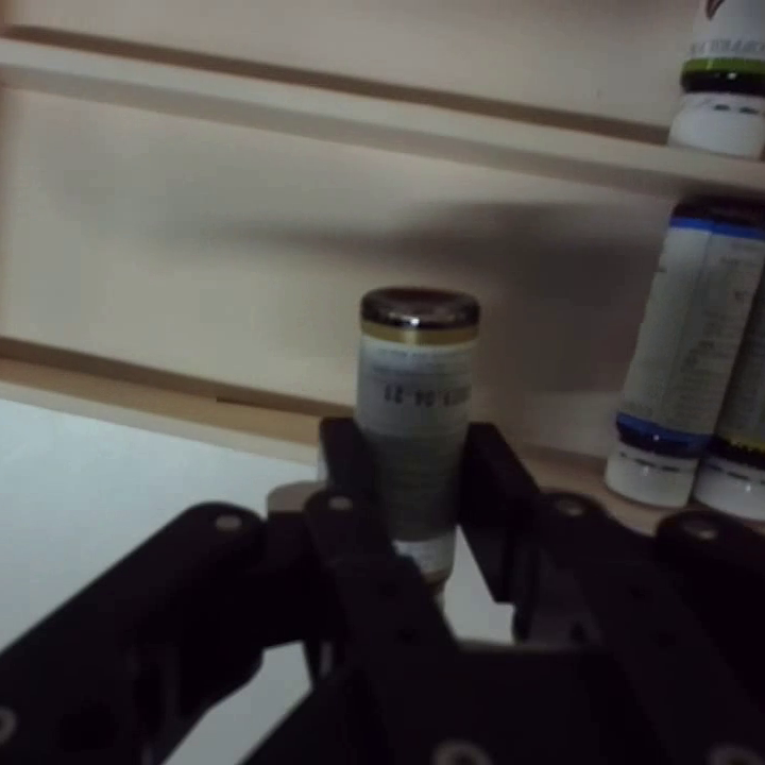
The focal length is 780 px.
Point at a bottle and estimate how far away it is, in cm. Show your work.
Position in the image: (714, 253)
Edge pixels: (641, 502), (729, 201)
Size in pixels = sqrt((729 - 641)^2 + (502 - 201)^2) = 314 px
True size ≈ 8.0 cm
Depth = focal length * true size / size in pixels = 780 * 8.0 / 314 = 19.9 cm
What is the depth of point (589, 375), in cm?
22.4
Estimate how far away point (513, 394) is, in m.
0.229
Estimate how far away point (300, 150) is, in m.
0.220
